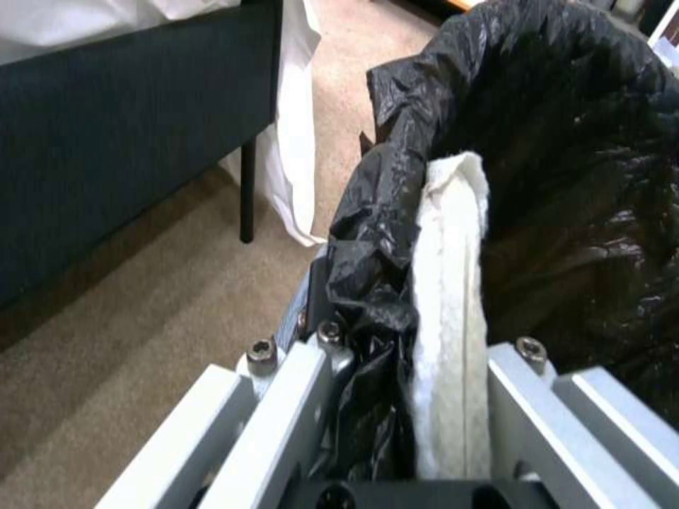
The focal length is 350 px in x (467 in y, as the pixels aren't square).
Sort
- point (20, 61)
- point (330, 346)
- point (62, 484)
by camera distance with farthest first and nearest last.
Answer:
point (62, 484) → point (20, 61) → point (330, 346)

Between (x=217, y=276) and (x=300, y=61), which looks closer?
(x=300, y=61)

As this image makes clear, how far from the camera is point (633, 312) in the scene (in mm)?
187

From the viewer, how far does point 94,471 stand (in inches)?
16.41

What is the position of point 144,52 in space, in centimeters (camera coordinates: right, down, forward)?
(-19.0, -14.7, 33.6)

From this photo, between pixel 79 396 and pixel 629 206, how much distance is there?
59.3 centimetres

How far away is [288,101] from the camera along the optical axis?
55.5 centimetres

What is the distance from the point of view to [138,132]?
1.182 feet

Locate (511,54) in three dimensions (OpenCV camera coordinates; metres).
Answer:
(0.073, -0.063, 0.146)

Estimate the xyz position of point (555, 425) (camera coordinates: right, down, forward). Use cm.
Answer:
(4.3, 2.6, 6.9)

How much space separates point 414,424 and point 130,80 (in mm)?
368

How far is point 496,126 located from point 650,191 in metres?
0.084

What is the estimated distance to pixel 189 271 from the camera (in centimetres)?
60.3

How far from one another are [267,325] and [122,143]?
0.304m

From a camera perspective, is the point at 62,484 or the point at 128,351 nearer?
the point at 62,484

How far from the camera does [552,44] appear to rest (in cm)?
14.6

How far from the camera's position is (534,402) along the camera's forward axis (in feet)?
0.244

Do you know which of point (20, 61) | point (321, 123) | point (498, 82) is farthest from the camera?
point (321, 123)

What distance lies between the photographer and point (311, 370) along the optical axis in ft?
0.279

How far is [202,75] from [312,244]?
13.28 inches

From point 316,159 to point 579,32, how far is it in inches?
29.32

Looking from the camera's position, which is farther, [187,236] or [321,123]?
[321,123]

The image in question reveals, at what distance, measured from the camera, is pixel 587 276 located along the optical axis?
0.193 m
